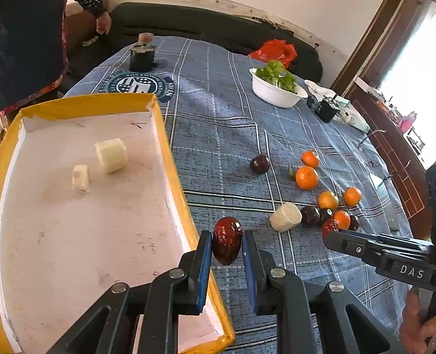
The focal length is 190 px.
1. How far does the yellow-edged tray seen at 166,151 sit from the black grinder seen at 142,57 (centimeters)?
Approx. 29.8 cm.
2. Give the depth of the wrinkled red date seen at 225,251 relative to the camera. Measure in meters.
Approx. 0.113 m.
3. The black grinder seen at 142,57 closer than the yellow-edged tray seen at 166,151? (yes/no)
No.
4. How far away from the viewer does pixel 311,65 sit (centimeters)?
Approx. 128.0 cm.
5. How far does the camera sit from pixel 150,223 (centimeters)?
Approx. 18.2 cm.
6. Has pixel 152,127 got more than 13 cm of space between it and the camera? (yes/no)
Yes.
